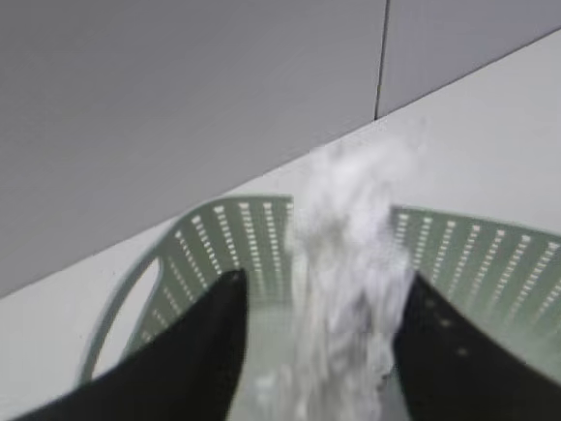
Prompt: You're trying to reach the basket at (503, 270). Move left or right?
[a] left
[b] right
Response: [b]

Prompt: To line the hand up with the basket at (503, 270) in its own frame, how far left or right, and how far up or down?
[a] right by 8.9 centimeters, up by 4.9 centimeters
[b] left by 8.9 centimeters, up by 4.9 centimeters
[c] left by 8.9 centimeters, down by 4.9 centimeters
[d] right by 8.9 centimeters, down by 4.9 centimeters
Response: [d]

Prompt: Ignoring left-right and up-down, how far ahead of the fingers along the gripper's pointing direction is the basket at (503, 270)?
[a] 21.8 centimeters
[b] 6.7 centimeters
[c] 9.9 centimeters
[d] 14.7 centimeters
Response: [c]

